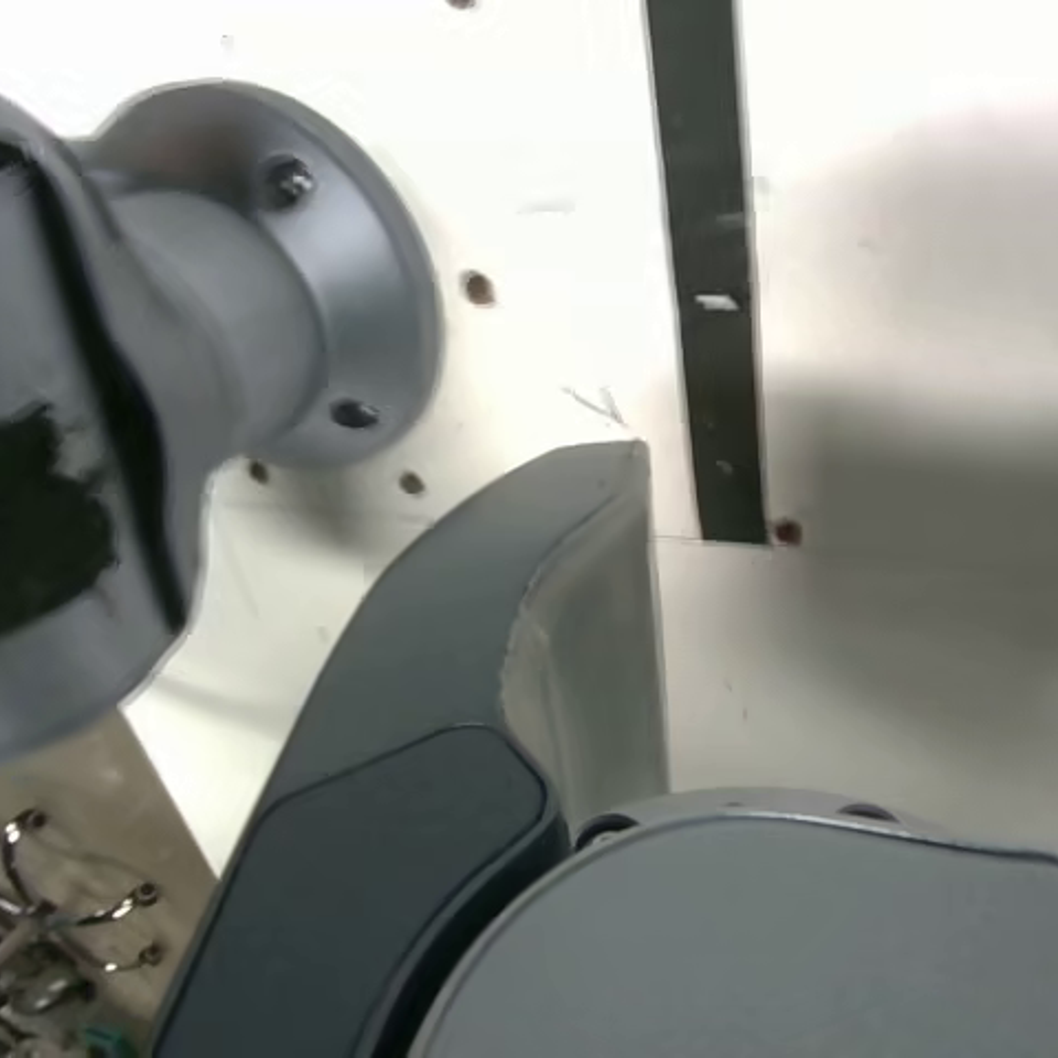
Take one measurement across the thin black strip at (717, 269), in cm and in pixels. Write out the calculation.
True size ≈ 1.8 cm
Endpoints: (675, 274), (750, 267)
Size in pixels = √((750 − 675)² + (274 − 267)²) = 75 px
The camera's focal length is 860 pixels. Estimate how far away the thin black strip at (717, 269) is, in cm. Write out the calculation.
Distance from the camera = focal length × true size / size in pixels = 860 × 1.8 / 75 = 20.6 cm
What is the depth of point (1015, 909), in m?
0.05
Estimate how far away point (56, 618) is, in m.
0.15
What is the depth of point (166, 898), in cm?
215.1
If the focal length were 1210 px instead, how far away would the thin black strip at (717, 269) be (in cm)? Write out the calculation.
Distance from the camera = focal length × true size / size in pixels = 1210 × 1.8 / 75 = 29.0 cm
